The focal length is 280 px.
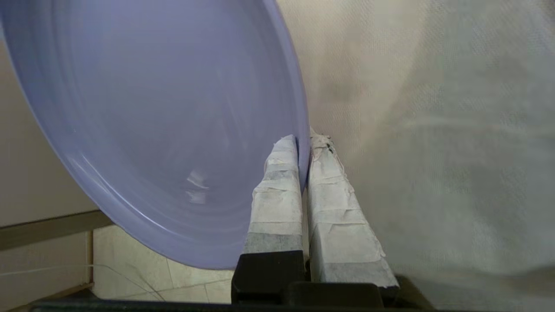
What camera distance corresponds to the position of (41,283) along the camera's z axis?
1.215 metres

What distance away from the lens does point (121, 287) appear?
123.3 centimetres

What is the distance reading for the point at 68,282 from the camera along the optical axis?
1299 mm

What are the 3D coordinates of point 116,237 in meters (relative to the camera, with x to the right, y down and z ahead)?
(-0.739, 0.367, 1.245)

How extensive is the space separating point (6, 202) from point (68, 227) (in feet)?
0.147

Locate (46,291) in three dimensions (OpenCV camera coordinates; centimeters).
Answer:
(-104.7, 60.5, 122.8)

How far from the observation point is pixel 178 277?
1010 millimetres

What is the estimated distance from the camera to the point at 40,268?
47.53 inches

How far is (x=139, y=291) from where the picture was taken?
115.2cm

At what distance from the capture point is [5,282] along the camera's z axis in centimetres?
111.9

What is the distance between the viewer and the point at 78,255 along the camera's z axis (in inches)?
52.31

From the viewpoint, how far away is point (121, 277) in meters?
1.232

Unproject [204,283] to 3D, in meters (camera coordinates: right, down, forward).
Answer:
(-0.253, 0.430, 0.934)
